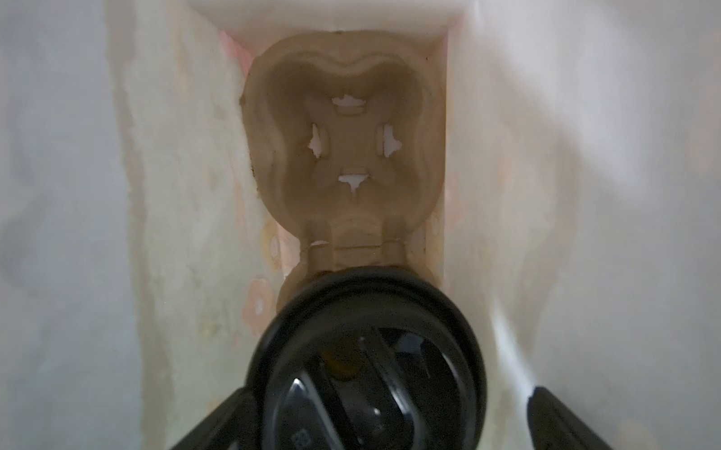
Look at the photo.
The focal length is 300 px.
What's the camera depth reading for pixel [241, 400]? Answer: 80 mm
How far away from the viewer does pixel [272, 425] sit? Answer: 87 mm
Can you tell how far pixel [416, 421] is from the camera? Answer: 91 mm
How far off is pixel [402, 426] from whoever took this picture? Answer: 75 mm
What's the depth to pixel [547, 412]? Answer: 79 mm
